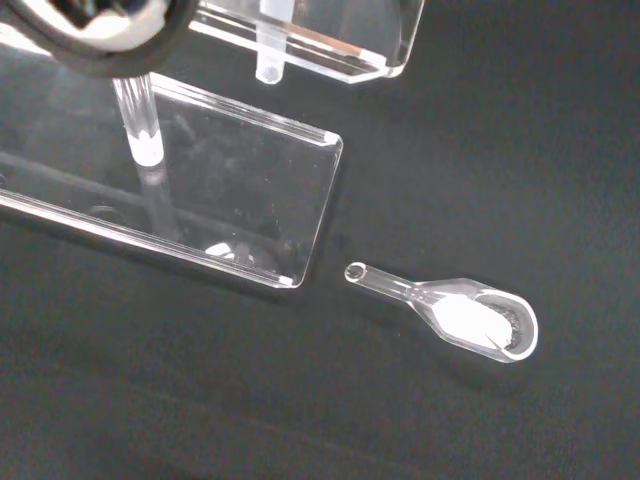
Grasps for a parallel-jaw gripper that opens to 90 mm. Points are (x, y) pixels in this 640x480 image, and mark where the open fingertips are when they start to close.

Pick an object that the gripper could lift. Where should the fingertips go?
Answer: [[454, 264], [527, 370]]

